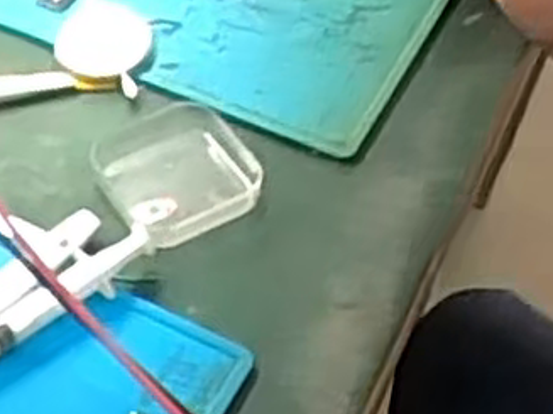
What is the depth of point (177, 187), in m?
0.504
